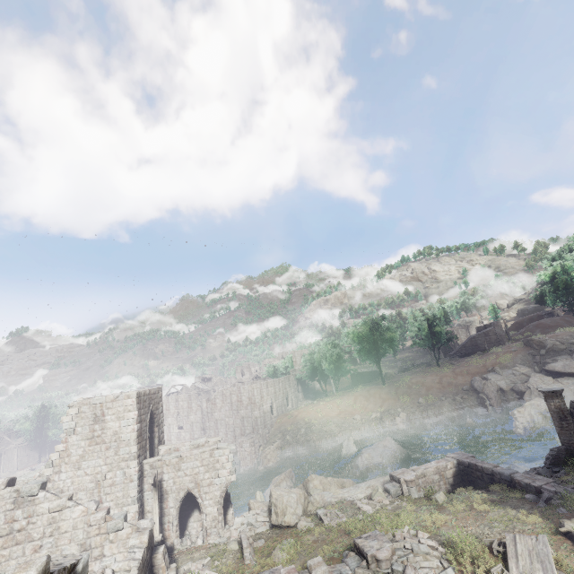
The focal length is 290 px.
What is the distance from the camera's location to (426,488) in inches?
714

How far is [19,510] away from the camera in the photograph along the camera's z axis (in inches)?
518

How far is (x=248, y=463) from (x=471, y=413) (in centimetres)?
3102

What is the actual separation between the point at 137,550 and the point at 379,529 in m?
11.4

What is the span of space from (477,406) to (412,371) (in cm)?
1476

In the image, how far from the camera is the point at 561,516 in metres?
12.9

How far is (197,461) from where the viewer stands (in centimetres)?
1986

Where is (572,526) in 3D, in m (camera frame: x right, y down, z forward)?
(11.38, 9.56, 11.44)

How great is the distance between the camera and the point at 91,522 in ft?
44.9

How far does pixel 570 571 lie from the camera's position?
10.2 meters

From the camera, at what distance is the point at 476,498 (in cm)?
1541

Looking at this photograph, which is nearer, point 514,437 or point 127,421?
point 127,421

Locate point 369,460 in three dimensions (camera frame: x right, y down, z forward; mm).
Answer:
(8798, 18405, 30438)

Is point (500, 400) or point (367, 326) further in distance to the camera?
point (367, 326)

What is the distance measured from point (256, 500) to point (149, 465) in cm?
922

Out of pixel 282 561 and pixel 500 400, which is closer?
pixel 282 561

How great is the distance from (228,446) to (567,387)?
137ft

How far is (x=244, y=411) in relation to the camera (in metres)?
45.8

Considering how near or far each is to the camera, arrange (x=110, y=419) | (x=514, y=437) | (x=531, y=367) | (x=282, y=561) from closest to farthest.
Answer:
1. (x=282, y=561)
2. (x=110, y=419)
3. (x=514, y=437)
4. (x=531, y=367)

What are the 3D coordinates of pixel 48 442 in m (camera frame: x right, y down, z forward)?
(-59.89, 39.14, 72.19)

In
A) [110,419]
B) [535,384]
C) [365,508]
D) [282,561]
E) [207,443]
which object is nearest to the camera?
[282,561]

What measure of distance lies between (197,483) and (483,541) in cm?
1638

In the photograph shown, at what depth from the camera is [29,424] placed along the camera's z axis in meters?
66.1
